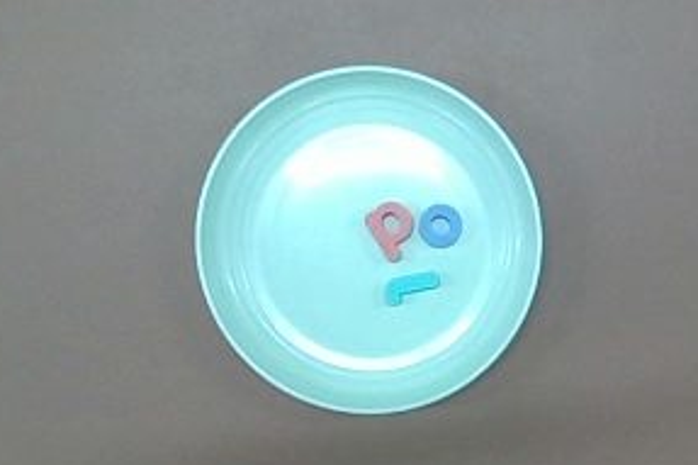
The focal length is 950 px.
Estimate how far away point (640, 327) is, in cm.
57.2
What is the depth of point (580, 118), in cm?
55.5
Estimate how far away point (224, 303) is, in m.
0.55
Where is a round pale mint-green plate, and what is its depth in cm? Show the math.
Position in the image: (266, 293)
Endpoints: (369, 66), (369, 415)
Apparent size = 415 − 66 = 349 px
True size ≈ 19.8 cm
Distance = focal length × true size ÷ apparent size = 950 × 19.8 ÷ 349 = 53.9 cm
